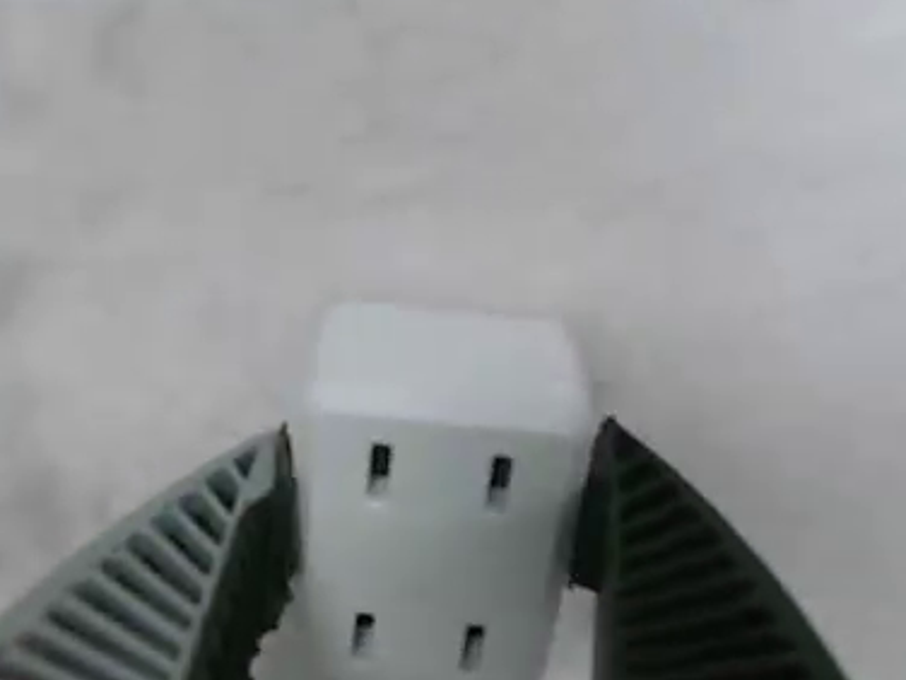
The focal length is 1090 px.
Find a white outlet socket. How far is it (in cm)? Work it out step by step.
Position in the image: (437, 519)
Endpoints: (302, 517), (568, 543)
Apparent size = √((568 - 302)² + (543 - 517)²) = 267 px
Physical size ≈ 2.7 cm
Depth = focal length × physical size / apparent size = 1090 × 2.7 / 267 = 11.0 cm
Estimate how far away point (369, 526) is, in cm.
11.1
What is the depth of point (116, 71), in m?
0.12
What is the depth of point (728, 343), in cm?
12.4
